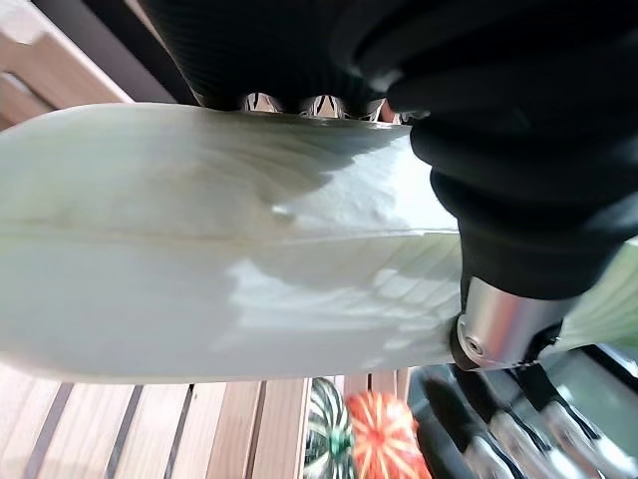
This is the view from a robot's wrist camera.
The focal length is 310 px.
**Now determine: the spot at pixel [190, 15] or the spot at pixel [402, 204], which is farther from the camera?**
The spot at pixel [402, 204]

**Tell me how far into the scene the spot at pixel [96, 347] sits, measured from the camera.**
9.3 cm

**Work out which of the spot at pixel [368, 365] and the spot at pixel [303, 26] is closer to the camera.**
The spot at pixel [303, 26]

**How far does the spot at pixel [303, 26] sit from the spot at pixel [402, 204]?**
4.9 cm

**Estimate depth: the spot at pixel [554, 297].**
7.5 cm

